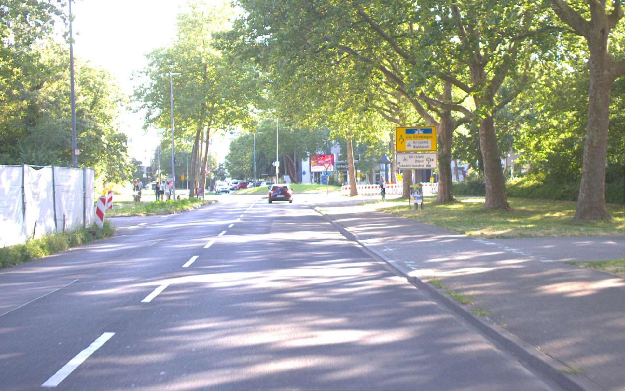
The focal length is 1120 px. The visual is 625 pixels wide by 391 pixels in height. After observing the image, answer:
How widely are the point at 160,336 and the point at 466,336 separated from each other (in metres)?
3.37

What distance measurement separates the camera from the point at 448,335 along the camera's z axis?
12.3m

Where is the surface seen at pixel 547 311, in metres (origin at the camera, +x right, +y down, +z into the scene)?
(2.94, 1.48, 13.85)

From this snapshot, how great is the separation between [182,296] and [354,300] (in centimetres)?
262

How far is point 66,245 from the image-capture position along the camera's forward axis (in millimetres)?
27264

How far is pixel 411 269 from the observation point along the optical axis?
2143 centimetres

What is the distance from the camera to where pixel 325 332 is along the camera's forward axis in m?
12.5

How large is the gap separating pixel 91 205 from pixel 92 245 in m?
1.70

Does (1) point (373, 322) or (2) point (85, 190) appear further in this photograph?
(2) point (85, 190)

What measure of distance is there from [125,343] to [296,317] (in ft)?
9.24

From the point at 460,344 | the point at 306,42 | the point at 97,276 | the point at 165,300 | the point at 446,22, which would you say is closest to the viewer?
the point at 460,344

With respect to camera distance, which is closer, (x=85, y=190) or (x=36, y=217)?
(x=36, y=217)

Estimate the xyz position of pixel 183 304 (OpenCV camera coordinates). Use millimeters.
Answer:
(-1761, 1560, 15464)

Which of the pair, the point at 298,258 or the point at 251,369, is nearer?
the point at 251,369

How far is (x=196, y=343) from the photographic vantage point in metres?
11.7

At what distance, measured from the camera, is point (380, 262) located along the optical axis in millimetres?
23546

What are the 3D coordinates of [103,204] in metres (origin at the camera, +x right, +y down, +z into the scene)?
(-6.51, 0.40, 35.01)

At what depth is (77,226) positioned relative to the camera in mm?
30264

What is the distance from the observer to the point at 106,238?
3249cm

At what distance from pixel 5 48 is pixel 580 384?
27.1 meters

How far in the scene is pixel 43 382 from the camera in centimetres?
949

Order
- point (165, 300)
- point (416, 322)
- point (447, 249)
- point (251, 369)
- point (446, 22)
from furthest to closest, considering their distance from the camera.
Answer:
point (446, 22)
point (447, 249)
point (165, 300)
point (416, 322)
point (251, 369)

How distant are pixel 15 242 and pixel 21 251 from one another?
9.4 inches
